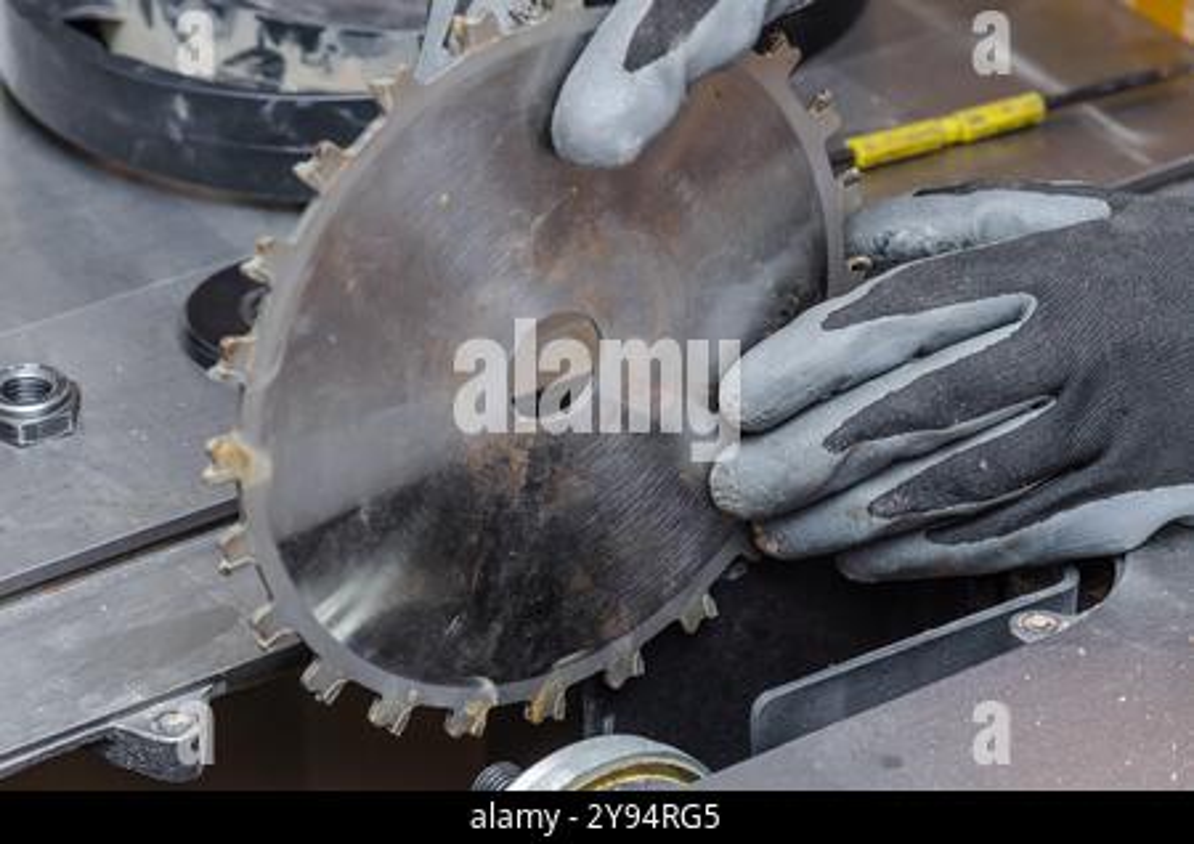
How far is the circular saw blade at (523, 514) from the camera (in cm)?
130.4
